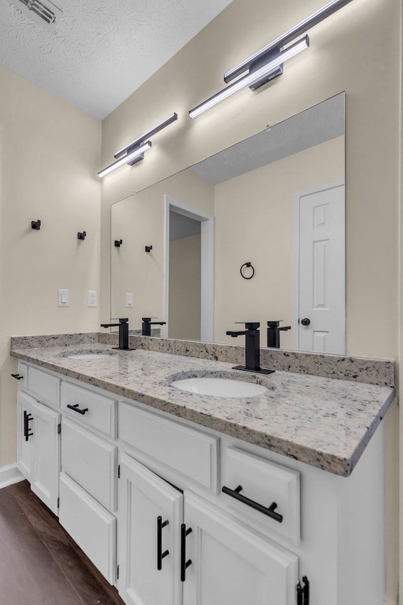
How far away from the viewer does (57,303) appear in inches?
81.1

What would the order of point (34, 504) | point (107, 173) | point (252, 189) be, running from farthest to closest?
1. point (107, 173)
2. point (34, 504)
3. point (252, 189)

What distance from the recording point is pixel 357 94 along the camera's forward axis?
104 centimetres

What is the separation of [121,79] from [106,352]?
169 cm

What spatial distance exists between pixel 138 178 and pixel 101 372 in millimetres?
1388

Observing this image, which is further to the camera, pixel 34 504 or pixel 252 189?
pixel 34 504

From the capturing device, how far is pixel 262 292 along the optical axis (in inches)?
52.0

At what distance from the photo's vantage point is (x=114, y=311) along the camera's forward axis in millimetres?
2195

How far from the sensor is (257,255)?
134 cm

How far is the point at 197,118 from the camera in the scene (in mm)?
1606

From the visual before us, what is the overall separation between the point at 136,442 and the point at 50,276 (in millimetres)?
1479

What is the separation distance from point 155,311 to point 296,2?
1.53m

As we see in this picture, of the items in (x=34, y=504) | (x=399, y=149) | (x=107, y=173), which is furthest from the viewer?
(x=107, y=173)

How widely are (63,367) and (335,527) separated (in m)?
1.10

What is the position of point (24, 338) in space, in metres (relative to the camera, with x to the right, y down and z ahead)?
(-1.09, 0.22, 1.88)

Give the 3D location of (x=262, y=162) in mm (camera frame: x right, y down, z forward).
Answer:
(267, -609, 1332)

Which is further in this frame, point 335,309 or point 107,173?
point 107,173

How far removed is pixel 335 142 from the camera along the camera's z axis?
43.3 inches

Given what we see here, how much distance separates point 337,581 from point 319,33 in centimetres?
161

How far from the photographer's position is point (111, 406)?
3.42ft

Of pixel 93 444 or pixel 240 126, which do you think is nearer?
pixel 93 444

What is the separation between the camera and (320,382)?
1.02 meters

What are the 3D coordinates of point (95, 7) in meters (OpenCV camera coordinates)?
(-0.51, -1.41, 1.47)
